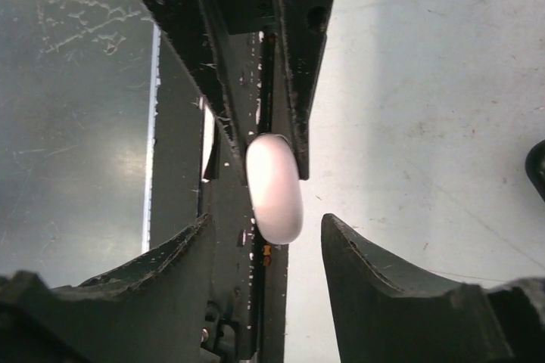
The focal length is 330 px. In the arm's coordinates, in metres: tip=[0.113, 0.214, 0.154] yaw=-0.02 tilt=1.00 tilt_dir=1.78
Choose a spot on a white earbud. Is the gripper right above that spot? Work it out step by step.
White earbud: pixel (271, 164)
Going straight down, the gripper lands at: (266, 221)
Offset right in the image ~ 0.007 m
Offset up in the image ~ 0.024 m
Image right, in the arm's axes = (cos(yaw), sin(yaw)) = (cos(-0.02), sin(-0.02)) = (1.000, -0.020)
Image up, in the arm's axes = (-sin(yaw), cos(yaw)) = (0.020, 1.000)
Move = offset right * image right + offset up * image up = 0.007 * (1.000, -0.020) + 0.024 * (0.020, 1.000) = (0.007, 0.024) m
Target = tip + move = (0.113, 0.214) + (0.007, 0.024) = (0.120, 0.238) m
Length of the move = sqrt(0.007**2 + 0.024**2) = 0.025 m
Lined up (within 0.02 m)? 0.025 >= 0.02, so no
